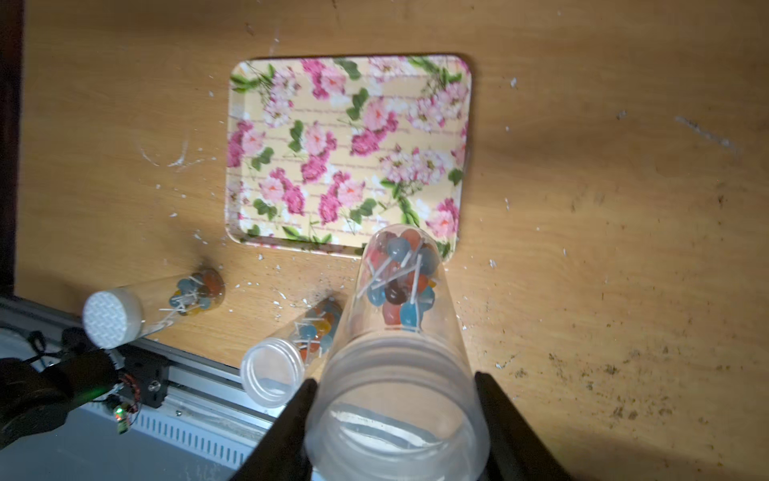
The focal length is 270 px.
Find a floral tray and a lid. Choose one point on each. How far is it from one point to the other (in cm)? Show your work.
Floral tray: pixel (348, 132), depth ≈ 31.9 cm
Lid: pixel (113, 308), depth ≈ 25.8 cm
Difference in the image plane ≈ 28.2 cm
Depth difference = 31.9 − 25.8 = 6.1 cm
Straight-line distance = √(difference in the image plane² + depth difference²) = √(28.2² + 6.1²) = 28.9 cm
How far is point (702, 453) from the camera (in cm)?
26.8
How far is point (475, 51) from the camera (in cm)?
28.9
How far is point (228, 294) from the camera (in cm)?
37.3
